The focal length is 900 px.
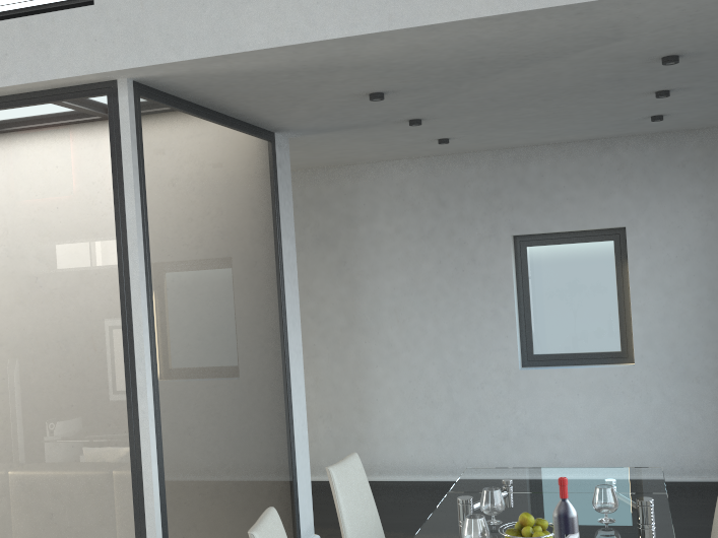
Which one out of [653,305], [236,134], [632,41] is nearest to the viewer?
[632,41]

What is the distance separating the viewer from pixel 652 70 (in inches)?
184

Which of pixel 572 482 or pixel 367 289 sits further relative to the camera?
pixel 367 289

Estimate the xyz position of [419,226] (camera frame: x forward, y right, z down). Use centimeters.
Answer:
(754, 51, -35)

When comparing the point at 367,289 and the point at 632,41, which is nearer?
the point at 632,41

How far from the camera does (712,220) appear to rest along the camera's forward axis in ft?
22.6

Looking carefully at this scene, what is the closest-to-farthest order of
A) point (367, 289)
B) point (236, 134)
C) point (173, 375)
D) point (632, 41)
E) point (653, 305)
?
1. point (632, 41)
2. point (173, 375)
3. point (236, 134)
4. point (653, 305)
5. point (367, 289)

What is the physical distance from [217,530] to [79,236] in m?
1.69

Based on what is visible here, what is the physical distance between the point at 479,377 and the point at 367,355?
3.20 ft

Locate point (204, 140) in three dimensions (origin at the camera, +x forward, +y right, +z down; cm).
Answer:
(483, -83, -69)

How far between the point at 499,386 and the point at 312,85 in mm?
3694

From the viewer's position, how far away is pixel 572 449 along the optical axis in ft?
23.6

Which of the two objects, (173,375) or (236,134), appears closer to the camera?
(173,375)

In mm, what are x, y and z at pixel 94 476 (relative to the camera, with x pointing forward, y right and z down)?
(4157, -1222, 961)

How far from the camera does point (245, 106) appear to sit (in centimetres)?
489

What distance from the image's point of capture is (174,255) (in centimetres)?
442

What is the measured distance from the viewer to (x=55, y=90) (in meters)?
4.20

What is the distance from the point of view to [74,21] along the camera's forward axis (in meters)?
3.99

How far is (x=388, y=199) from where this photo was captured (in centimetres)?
762

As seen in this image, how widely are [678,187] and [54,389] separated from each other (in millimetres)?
4917

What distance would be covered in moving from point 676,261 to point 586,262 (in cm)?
72

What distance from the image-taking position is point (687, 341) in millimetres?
6954

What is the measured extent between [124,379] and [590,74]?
9.12 ft
